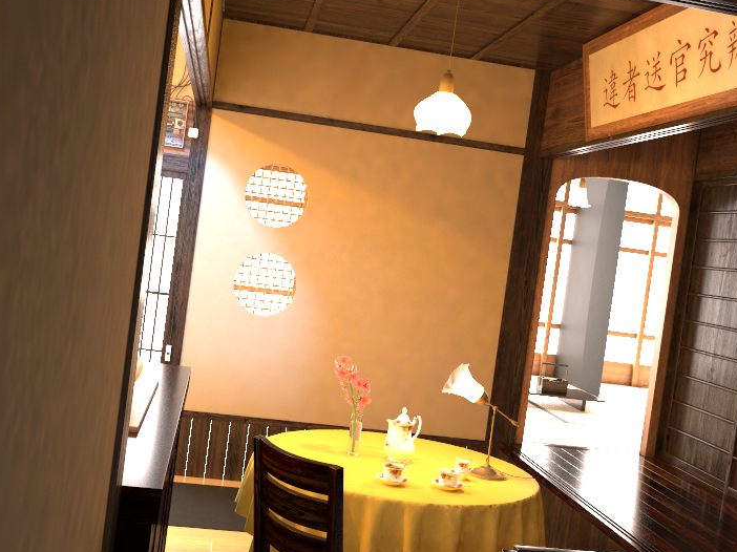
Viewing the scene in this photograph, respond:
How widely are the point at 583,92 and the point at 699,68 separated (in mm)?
1568

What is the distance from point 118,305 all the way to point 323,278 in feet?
14.4

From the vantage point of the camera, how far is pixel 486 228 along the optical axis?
6.42 m

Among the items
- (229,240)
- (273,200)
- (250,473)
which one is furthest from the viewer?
(273,200)

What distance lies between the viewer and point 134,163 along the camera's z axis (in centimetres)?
186

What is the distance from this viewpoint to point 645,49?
4.76 m

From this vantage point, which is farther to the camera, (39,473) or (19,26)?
(39,473)

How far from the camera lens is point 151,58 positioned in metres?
1.93

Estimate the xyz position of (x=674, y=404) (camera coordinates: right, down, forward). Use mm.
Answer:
(2180, 916, 6643)

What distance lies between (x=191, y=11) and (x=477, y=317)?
3535mm

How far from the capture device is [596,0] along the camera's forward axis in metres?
4.67

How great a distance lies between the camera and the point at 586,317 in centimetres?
1024

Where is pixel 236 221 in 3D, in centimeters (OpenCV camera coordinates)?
(-87, -36, 616)

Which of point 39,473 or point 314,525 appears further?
point 314,525

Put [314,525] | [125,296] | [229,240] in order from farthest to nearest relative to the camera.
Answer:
[229,240] → [314,525] → [125,296]

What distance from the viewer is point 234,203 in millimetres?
6152

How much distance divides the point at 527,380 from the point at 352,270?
146 cm

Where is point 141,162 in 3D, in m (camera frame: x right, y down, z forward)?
(-0.49, -0.24, 1.99)

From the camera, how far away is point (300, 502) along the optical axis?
307cm

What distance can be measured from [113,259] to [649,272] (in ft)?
33.1

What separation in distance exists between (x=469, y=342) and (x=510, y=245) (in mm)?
734

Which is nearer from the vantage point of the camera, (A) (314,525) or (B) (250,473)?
(A) (314,525)

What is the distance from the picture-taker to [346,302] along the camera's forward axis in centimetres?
630
